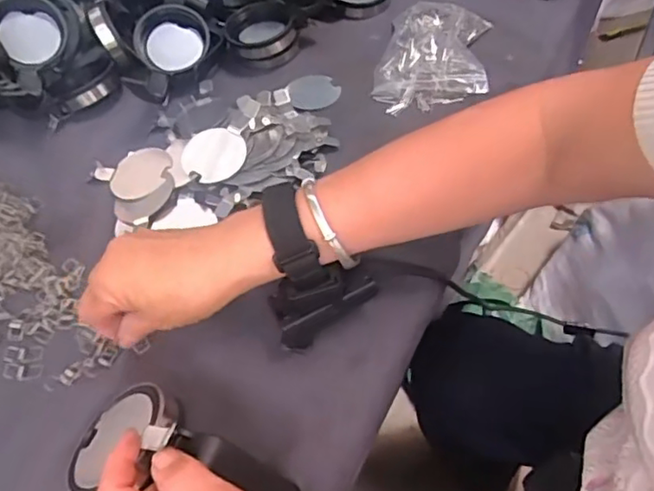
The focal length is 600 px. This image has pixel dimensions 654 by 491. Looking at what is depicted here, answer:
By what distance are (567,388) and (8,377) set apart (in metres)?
0.414

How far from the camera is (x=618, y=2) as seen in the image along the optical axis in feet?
4.538

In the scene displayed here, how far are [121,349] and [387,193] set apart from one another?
22.2cm

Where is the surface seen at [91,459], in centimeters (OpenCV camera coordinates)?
(-13.6, 12.4, 37.2)

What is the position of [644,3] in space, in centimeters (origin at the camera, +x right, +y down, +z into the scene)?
(78.4, -59.7, 139.1)

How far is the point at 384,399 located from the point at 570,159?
19.4 cm

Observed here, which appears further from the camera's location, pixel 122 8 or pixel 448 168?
pixel 122 8

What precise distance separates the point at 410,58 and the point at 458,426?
33.7cm

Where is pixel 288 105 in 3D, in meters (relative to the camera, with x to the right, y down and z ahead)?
(-0.035, -0.133, 0.563)

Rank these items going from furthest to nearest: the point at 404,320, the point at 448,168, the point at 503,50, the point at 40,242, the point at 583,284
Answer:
1. the point at 583,284
2. the point at 503,50
3. the point at 40,242
4. the point at 404,320
5. the point at 448,168

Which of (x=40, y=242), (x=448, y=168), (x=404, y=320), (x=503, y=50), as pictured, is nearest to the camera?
(x=448, y=168)

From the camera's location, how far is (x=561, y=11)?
633 mm

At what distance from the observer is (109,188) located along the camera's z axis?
0.535 meters

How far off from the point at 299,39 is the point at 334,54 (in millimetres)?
49

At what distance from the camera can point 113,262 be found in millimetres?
384

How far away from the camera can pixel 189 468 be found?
1.041 ft

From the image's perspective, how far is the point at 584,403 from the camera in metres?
0.473

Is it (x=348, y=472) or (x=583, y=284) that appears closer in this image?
(x=348, y=472)

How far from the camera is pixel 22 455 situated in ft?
1.316

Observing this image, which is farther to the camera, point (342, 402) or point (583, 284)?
point (583, 284)

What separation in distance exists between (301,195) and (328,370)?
0.120 m

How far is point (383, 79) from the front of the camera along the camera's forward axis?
1.878 ft

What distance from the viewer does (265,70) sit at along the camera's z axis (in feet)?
2.006
